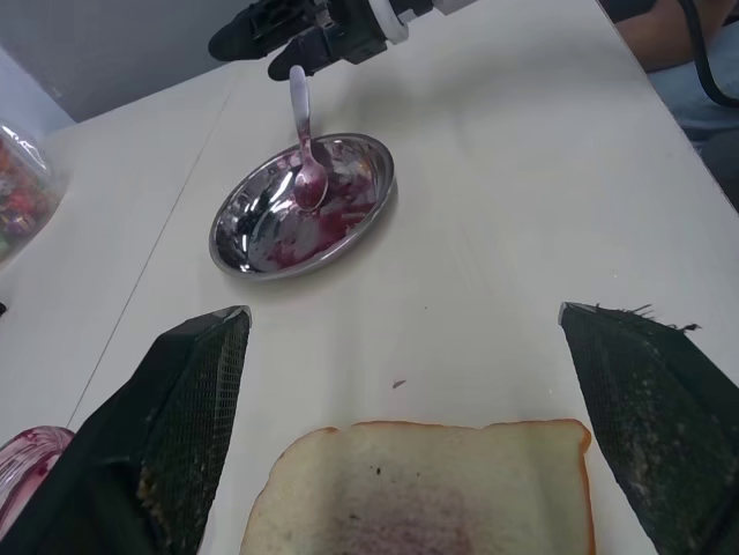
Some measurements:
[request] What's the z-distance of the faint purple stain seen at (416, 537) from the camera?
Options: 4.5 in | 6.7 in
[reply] 6.7 in
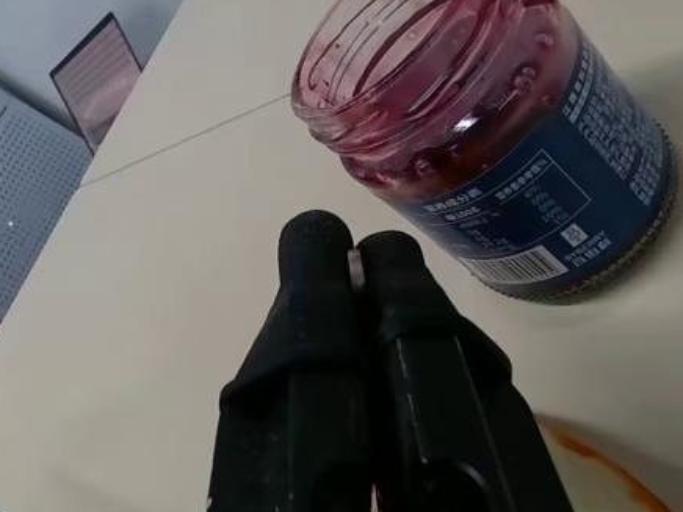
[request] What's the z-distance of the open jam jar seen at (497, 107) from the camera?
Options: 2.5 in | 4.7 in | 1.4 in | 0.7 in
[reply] 4.7 in
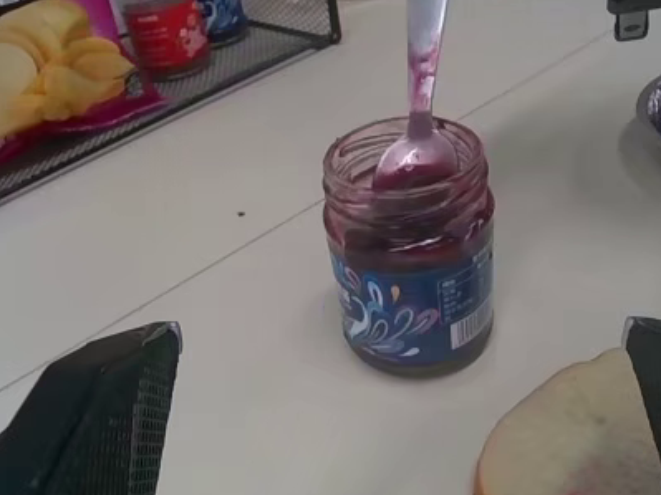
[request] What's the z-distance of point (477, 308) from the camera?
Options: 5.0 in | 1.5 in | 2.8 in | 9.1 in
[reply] 9.1 in
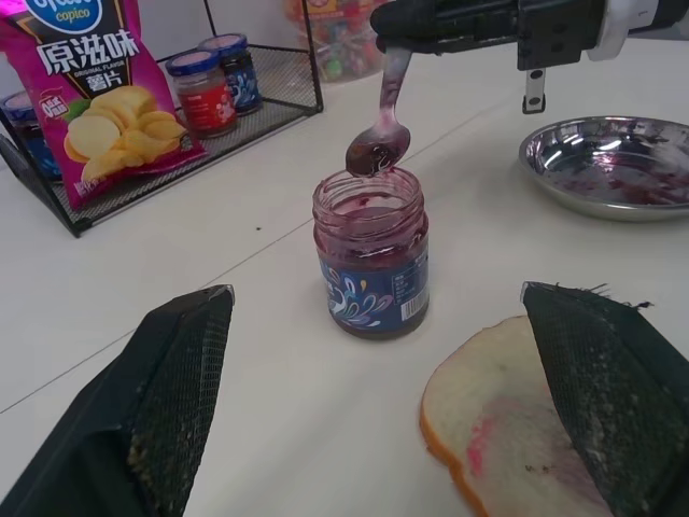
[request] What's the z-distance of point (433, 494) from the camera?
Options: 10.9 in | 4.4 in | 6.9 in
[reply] 6.9 in
